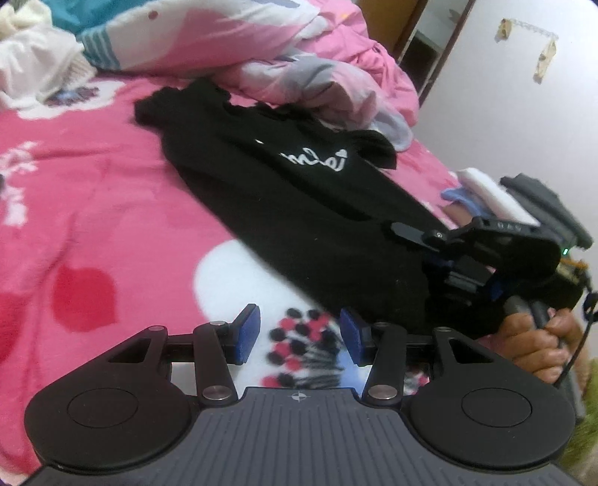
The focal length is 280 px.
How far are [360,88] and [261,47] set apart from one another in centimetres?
23.8

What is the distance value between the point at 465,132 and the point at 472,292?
6.513 ft

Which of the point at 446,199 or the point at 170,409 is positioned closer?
the point at 170,409

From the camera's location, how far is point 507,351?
6.12 inches

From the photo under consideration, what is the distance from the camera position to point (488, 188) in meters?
0.421

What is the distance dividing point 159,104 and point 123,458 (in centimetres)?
42.3

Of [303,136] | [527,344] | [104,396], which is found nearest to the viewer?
[104,396]

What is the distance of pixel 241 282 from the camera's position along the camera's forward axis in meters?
0.183

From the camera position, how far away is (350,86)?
1.650 ft

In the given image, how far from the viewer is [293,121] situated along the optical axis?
513 mm

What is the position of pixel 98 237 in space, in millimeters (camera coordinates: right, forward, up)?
(-141, 157, 8)

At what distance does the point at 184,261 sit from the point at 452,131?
2.178 m

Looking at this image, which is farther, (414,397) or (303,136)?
(303,136)

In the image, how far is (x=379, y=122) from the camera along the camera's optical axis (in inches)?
23.86

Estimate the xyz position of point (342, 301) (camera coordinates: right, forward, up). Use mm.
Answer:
(29, 197, -38)

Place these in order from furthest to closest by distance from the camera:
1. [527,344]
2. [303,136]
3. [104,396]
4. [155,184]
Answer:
[303,136]
[155,184]
[527,344]
[104,396]

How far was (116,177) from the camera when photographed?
207mm

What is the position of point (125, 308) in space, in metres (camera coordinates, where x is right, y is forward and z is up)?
(-0.100, 0.134, -0.034)

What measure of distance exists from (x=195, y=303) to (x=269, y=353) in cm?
5.4

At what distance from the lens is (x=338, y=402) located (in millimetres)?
62

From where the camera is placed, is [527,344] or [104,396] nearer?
[104,396]

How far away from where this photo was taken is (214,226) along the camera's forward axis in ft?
0.701

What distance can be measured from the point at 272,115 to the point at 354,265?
412mm
